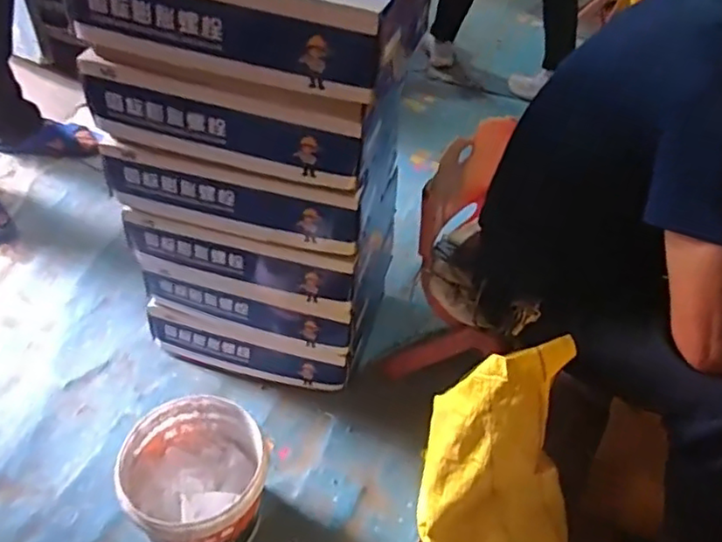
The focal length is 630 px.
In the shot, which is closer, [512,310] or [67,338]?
[512,310]

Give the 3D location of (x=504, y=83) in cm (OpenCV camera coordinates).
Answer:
(51.9, -67.5, 222.5)

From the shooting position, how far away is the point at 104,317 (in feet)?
4.46

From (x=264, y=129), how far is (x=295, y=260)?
0.23 m

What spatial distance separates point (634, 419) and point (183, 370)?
842 millimetres

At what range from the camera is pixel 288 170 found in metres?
0.89

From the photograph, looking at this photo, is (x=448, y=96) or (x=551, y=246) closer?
(x=551, y=246)

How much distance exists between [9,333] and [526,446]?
41.87 inches

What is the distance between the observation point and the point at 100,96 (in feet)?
2.92

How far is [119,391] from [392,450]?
530mm

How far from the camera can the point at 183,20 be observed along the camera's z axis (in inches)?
29.90

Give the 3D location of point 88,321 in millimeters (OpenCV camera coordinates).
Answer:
(-571, 106, 1354)

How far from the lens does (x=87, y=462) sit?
1129 mm

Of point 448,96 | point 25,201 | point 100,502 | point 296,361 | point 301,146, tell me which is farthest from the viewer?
point 448,96

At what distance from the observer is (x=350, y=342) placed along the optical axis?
3.753ft

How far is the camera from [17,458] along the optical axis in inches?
44.25

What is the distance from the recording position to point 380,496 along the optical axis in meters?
1.09

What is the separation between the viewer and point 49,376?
123.8 centimetres

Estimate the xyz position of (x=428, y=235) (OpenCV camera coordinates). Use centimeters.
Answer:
(11.5, -6.0, 104.6)

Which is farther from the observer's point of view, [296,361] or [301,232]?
[296,361]

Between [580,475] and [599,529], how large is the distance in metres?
0.10

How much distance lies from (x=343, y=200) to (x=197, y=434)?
1.523ft

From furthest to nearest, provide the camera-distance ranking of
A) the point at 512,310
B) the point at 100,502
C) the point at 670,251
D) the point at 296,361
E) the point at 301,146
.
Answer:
the point at 296,361 > the point at 100,502 > the point at 512,310 > the point at 301,146 > the point at 670,251
